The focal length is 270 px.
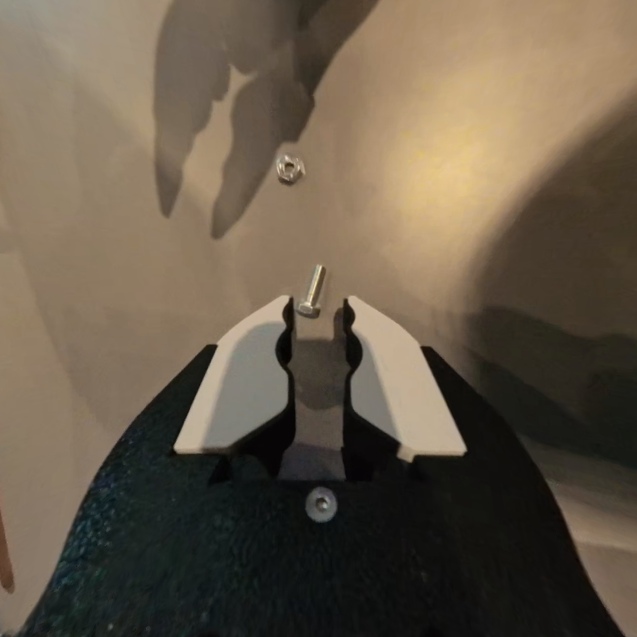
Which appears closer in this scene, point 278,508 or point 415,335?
point 278,508

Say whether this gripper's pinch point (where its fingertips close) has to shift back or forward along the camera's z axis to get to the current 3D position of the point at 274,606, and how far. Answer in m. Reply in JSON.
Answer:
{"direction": "back", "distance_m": 0.105}

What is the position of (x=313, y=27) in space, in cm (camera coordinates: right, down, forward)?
(-0.3, -16.1, 14.8)

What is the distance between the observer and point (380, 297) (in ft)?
0.543

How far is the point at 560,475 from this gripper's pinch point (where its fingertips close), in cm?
18.1

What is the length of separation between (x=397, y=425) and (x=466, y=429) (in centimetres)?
1.7

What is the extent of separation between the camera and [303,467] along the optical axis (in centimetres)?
19.5

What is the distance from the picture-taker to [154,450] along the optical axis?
6.2 centimetres

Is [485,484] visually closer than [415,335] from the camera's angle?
Yes

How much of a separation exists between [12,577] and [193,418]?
0.431 metres

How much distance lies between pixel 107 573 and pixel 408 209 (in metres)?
0.175

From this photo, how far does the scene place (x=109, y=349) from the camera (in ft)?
0.686

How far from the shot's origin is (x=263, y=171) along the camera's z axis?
16.6cm

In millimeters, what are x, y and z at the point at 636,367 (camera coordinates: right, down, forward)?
(173, 27, 146)

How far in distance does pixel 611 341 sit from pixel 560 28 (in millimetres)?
160

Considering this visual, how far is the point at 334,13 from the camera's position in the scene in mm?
145

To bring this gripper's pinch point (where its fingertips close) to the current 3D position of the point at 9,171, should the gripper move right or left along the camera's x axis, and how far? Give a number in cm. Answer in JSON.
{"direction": "left", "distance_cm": 23.1}

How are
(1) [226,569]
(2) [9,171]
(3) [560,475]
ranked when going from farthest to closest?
(2) [9,171]
(3) [560,475]
(1) [226,569]

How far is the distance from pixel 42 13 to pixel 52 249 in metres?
0.152

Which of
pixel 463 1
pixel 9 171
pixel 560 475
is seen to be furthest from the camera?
pixel 9 171

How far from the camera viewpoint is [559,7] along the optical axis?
12.8 cm

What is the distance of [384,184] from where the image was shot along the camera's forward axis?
6.09 inches

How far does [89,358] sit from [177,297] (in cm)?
9.8

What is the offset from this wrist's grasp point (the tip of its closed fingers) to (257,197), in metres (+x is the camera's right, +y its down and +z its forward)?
(-0.039, -0.067, 0.025)

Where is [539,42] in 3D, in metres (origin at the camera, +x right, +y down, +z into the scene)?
(0.109, -0.135, 0.131)

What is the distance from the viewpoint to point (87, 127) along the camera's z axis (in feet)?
0.599
